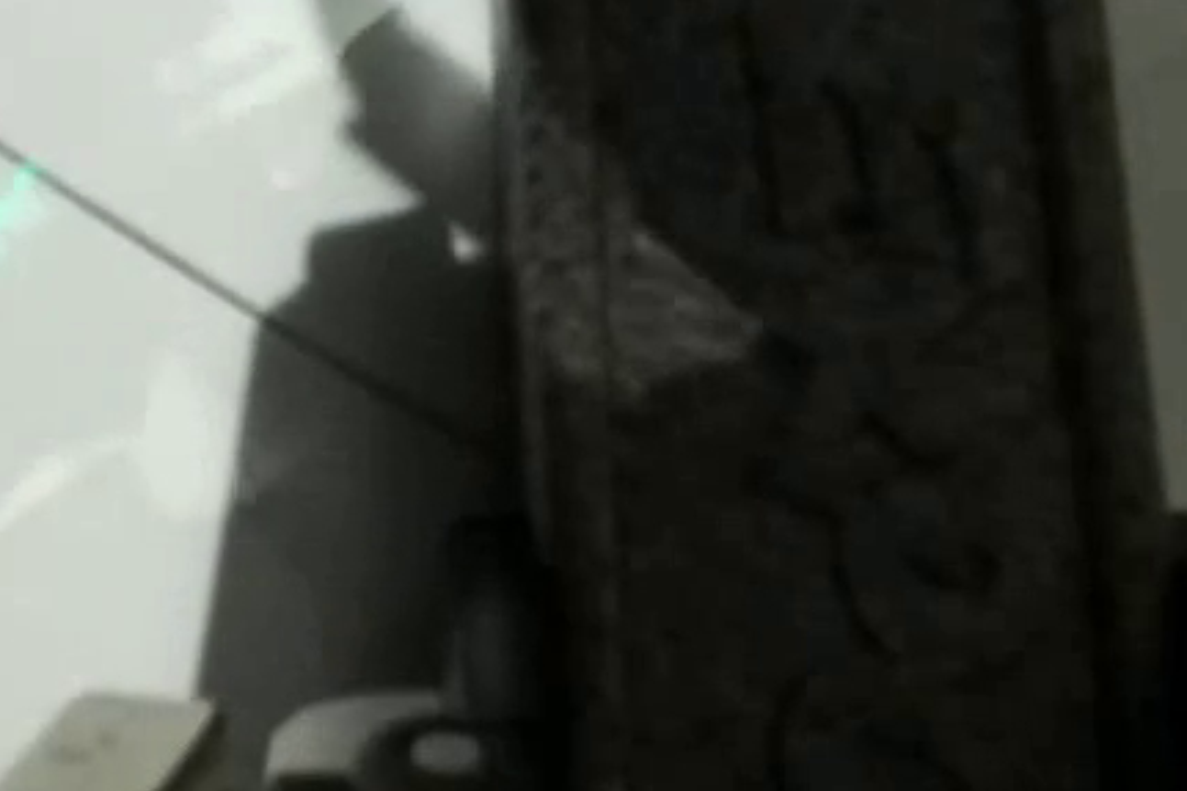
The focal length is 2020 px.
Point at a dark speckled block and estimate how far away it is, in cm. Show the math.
Pixel: (822, 257)
Edge pixels: (526, 445), (1144, 374)
Size in the image = sqrt((1144 - 526)^2 + (445 - 374)^2) = 622 px
Actual size ≈ 4.7 cm
Depth = focal length * actual size / size in the image = 2020 * 4.7 / 622 = 15.3 cm
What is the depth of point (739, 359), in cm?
15.0
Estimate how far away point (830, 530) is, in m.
0.148
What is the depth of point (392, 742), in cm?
12.5
